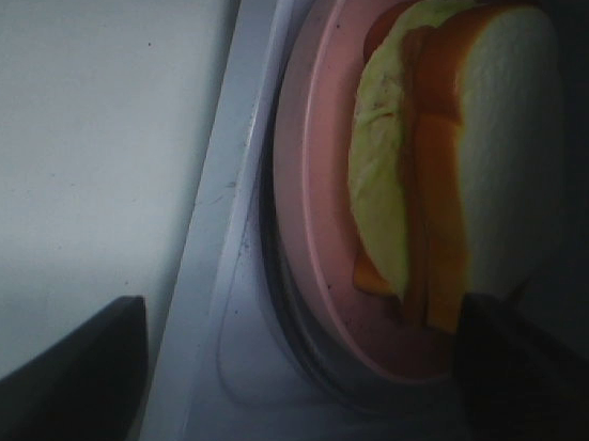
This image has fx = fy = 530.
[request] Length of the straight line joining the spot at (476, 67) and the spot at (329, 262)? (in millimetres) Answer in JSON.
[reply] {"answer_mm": 96}
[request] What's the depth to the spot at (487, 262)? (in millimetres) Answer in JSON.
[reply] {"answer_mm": 222}
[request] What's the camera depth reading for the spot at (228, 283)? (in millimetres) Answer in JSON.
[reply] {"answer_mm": 208}
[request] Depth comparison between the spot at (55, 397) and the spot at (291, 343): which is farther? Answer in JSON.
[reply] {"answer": "spot at (291, 343)"}
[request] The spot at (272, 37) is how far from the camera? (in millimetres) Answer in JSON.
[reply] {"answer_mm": 203}
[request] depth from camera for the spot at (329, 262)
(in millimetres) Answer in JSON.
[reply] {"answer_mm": 224}
